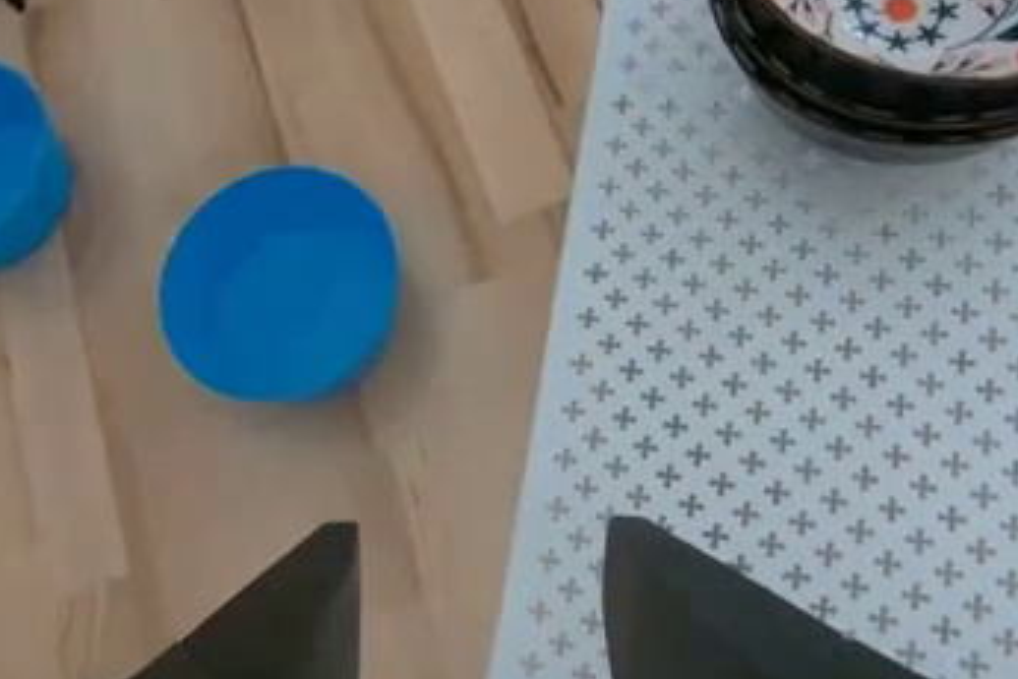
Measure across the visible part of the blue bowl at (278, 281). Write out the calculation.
Physical span ~ 11.5 cm
Edges: (278, 169), (278, 400)
Apparent span = 400 - 169 = 231 px
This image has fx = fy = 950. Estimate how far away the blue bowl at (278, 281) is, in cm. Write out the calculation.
Distance = focal length * physical span / apparent span = 950 * 11.5 / 231 = 47.3 cm
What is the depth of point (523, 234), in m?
0.48
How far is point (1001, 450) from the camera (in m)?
0.28
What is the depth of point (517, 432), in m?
0.45
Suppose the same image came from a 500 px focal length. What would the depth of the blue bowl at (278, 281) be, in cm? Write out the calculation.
Distance = focal length * physical span / apparent span = 500 * 11.5 / 231 = 24.9 cm
